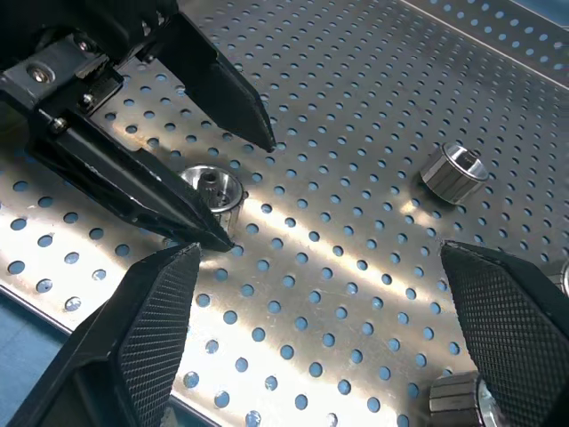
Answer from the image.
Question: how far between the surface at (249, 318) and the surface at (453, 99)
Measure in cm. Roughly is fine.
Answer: About 27 cm.

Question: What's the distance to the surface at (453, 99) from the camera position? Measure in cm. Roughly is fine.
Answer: About 31 cm.

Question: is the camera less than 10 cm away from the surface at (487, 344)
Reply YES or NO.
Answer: YES.

